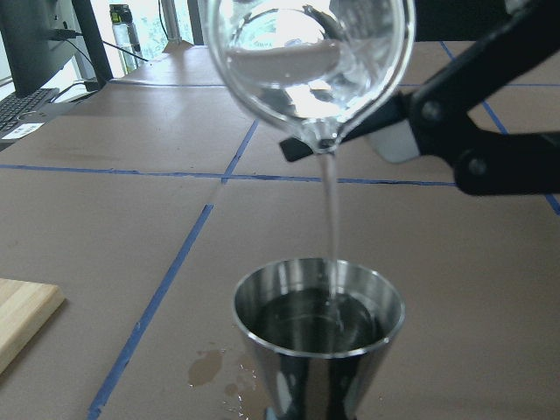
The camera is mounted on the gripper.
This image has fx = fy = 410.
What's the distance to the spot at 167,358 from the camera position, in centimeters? 32.0 centimeters.
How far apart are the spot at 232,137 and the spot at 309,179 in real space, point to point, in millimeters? 191 millimeters.
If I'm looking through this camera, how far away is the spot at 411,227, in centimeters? 44.5 centimeters.
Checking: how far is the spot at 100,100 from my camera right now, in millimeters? 868 millimeters.
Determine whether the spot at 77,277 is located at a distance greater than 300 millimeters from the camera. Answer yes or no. Yes.
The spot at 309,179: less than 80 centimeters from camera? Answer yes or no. Yes.
